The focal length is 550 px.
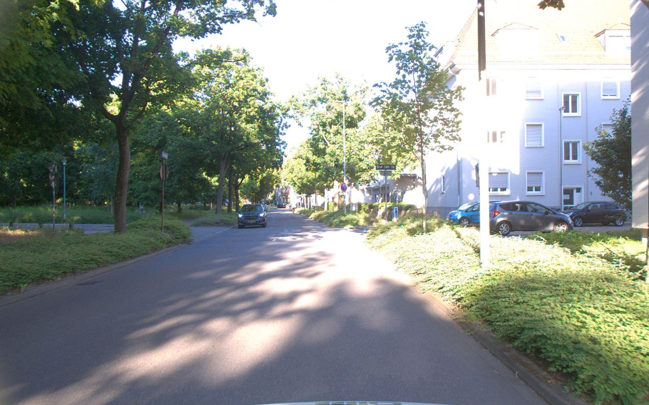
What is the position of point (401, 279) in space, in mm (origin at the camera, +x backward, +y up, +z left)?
(-11230, -1575, -1467)

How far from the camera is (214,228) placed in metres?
33.4

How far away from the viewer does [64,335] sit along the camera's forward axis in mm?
6535

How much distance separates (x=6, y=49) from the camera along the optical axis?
8.55 metres

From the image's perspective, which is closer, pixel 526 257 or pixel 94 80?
pixel 526 257

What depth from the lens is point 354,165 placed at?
1584 inches

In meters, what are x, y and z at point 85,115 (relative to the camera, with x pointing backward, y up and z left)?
(-24.03, 3.51, 10.75)

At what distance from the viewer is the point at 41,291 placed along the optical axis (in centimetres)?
1012

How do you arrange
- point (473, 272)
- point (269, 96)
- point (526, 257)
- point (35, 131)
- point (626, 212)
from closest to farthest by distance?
point (473, 272) → point (526, 257) → point (626, 212) → point (35, 131) → point (269, 96)

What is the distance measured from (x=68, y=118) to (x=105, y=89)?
4947mm

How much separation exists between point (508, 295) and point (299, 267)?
728 cm

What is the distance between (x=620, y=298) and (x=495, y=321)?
1.90 meters

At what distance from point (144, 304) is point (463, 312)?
4900mm

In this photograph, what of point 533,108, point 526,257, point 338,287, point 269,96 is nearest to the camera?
point 526,257

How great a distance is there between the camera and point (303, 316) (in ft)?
24.3

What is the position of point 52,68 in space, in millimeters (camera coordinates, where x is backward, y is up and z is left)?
(-15174, 3478, 7704)

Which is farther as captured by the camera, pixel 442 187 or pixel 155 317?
pixel 442 187

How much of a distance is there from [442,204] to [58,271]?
3439cm

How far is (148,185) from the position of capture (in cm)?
4668

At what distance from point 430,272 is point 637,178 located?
11.0 metres

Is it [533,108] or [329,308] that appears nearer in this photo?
[329,308]

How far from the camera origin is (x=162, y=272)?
12647mm

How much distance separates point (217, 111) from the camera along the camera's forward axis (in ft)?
143
